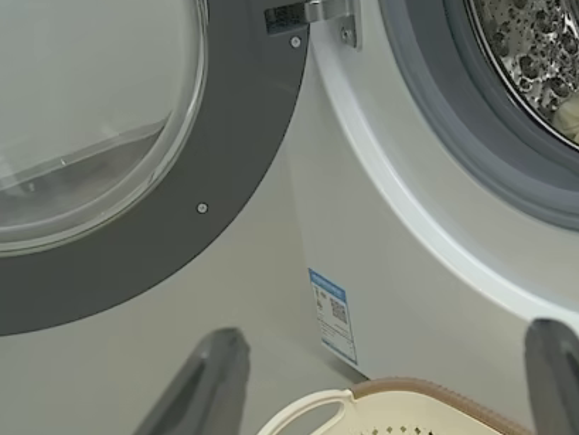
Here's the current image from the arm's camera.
Is the surface at (404,306) in front of the surface at (58,172), as seen from the camera? (Y/N)
Answer: N.
What's the depth of the surface at (129,82) in this frame?
Answer: Approximately 0.507 m.
Can you estimate how far the surface at (58,172) is from the surface at (157,37)?
Answer: Approximately 0.114 m.
What's the distance from my viewpoint to the surface at (157,37)?
Answer: Approximately 0.501 m.
Work out how far the surface at (60,231) is from the camera's viewpoint.
Answer: Approximately 0.470 m.
How far does the surface at (7,325) lie from the point of view of this shot?
Answer: Approximately 0.564 m.
